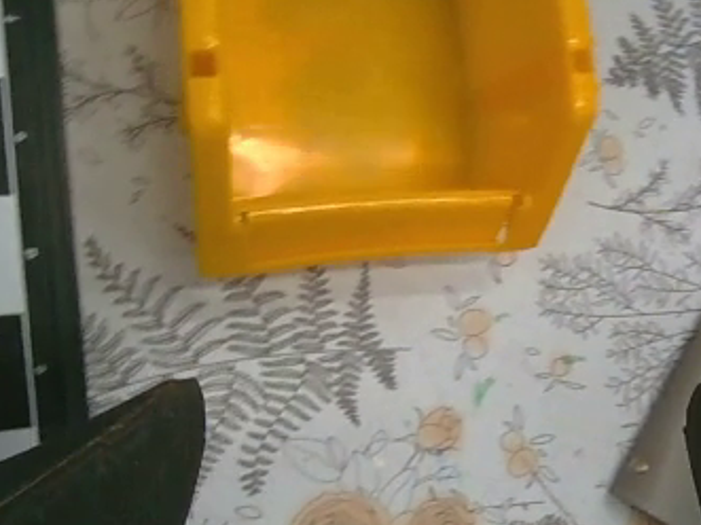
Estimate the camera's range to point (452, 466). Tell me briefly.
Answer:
The distance between the lens and point (452, 466) is 32.2 cm.
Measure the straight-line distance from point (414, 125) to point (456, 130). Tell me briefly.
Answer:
The distance of point (414, 125) from point (456, 130) is about 1.7 cm.
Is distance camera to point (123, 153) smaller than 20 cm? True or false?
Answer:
false
